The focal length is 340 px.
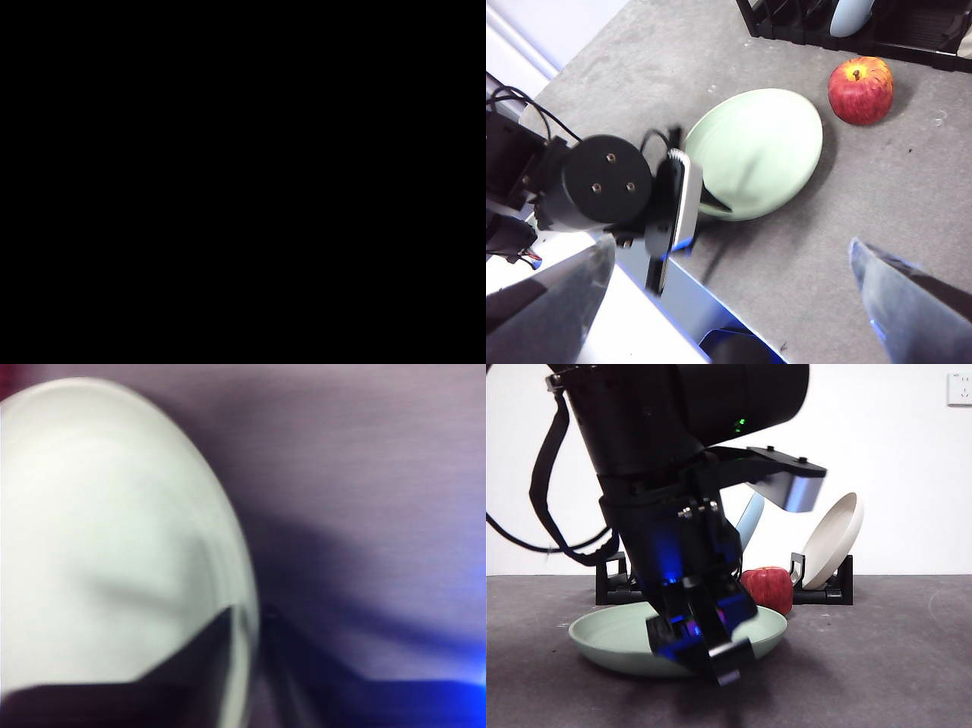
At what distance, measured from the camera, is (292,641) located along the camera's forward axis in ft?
0.342

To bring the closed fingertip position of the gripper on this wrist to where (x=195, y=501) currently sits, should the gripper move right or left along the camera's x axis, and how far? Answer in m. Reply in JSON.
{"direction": "left", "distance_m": 0.022}

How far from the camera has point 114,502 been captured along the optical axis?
0.157 m

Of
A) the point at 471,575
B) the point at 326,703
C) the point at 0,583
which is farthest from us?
the point at 0,583

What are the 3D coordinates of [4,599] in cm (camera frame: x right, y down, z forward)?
(-13.4, 2.9, 19.0)

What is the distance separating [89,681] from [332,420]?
0.162 m

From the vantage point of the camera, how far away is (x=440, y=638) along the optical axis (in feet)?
0.393

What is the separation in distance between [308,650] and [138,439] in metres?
0.111

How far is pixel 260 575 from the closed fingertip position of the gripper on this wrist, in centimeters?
1.9

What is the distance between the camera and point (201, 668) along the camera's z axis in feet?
0.285

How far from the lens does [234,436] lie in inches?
5.83

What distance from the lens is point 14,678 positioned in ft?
0.619

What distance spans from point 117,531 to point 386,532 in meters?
0.114

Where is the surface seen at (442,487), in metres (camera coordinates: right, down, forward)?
(0.066, -0.020, 0.119)

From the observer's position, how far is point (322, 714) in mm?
80

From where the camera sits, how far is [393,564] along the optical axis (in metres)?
0.125

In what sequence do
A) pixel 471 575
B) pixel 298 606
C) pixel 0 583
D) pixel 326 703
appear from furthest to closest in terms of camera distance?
pixel 0 583, pixel 298 606, pixel 471 575, pixel 326 703

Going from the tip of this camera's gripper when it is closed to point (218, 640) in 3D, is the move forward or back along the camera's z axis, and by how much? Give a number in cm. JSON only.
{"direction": "back", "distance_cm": 3.3}

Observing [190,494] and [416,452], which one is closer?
[416,452]

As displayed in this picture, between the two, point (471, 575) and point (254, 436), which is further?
point (254, 436)

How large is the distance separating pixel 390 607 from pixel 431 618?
13mm

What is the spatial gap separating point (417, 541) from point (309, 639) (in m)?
0.053

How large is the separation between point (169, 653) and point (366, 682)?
0.165ft

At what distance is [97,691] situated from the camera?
5.9 centimetres

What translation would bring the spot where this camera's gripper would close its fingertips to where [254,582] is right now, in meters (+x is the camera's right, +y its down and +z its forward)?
(0.002, -0.012, 0.011)

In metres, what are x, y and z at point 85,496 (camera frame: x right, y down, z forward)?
(-0.077, -0.023, 0.164)
